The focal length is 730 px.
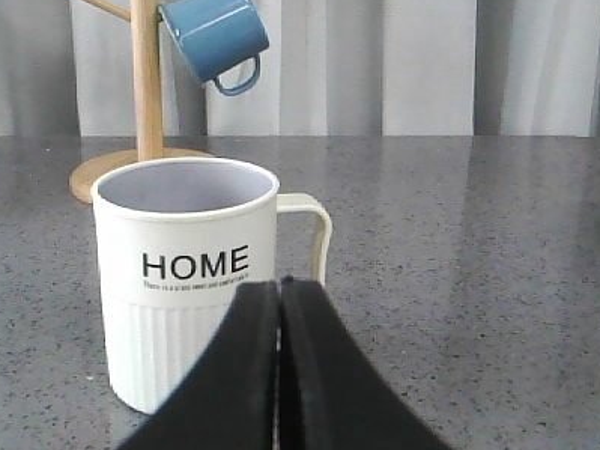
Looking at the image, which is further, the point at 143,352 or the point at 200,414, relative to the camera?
the point at 143,352

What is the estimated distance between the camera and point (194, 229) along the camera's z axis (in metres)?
0.289

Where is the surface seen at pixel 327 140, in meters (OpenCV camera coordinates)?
(0.027, -0.085, 0.735)

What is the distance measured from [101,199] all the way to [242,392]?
23.1 centimetres

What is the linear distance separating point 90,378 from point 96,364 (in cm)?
1.2

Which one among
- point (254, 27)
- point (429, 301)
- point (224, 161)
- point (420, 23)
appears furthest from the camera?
point (420, 23)

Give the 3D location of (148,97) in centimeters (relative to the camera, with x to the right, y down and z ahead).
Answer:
(-12.3, -10.3, 58.6)

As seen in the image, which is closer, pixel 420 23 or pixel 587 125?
pixel 420 23

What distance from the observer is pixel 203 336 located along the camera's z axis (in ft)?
1.011

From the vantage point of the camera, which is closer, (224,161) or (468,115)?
(224,161)

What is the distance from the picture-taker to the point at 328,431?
0.247 feet

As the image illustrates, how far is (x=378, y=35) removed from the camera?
749 millimetres

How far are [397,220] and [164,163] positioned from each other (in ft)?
0.776

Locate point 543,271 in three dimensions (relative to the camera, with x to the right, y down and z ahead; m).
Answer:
(0.152, 0.029, 0.470)

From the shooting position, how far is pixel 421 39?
72.7cm

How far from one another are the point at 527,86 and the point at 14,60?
1.728 ft

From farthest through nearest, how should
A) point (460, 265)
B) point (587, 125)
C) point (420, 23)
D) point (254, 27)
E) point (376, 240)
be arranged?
1. point (587, 125)
2. point (420, 23)
3. point (254, 27)
4. point (376, 240)
5. point (460, 265)

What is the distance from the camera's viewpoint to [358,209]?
0.564 metres

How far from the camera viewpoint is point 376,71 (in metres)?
0.762

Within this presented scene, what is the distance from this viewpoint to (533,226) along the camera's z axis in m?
0.538

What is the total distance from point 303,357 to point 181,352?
227 mm

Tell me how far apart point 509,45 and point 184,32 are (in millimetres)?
361

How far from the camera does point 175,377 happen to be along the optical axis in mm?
314
